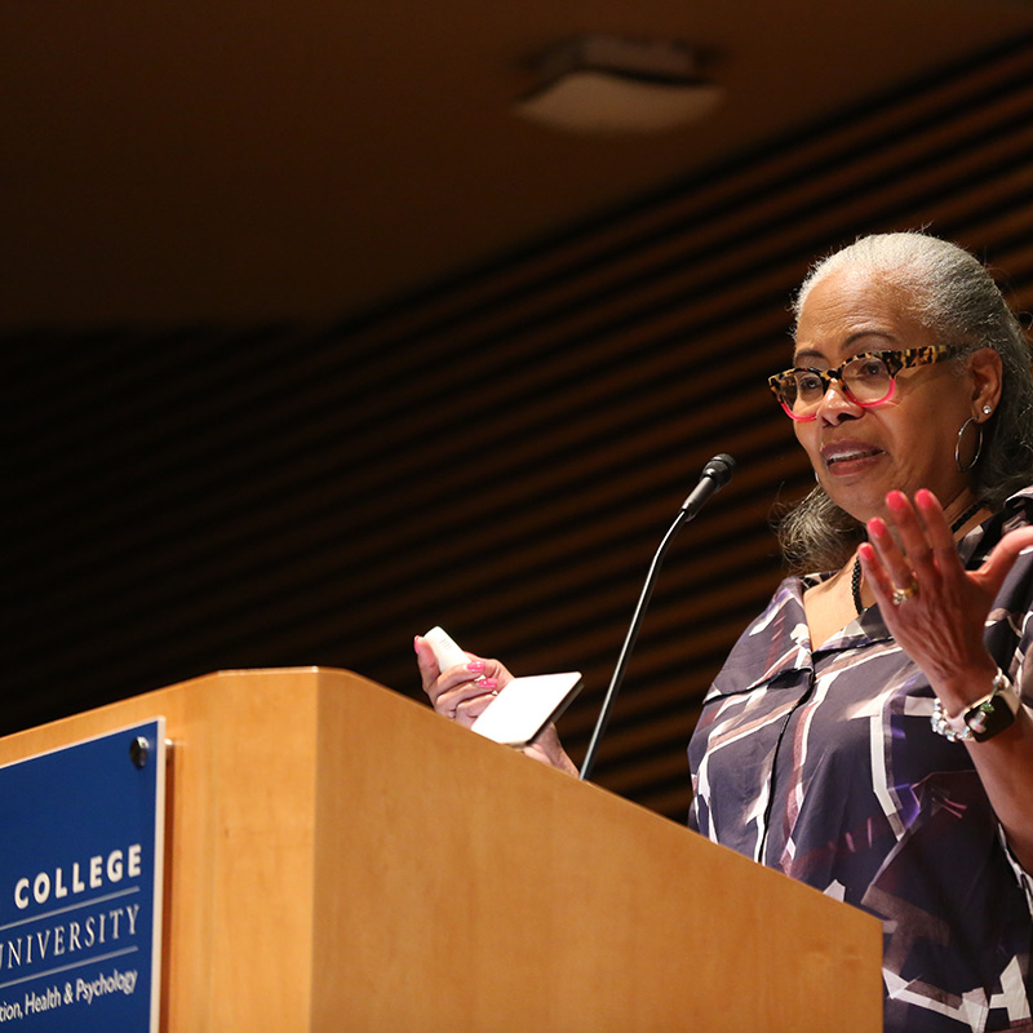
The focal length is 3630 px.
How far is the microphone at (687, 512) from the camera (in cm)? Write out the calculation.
Opposite edges: (729, 453), (579, 769)
Actual size parallel to the image plane: about 41.1 cm
Size in the image = sqrt((729 - 579)^2 + (769 - 453)^2) = 350 px
Distance from the camera = focal length * actual size / size in the image = 3630 * 41.1 / 350 = 426.3 cm
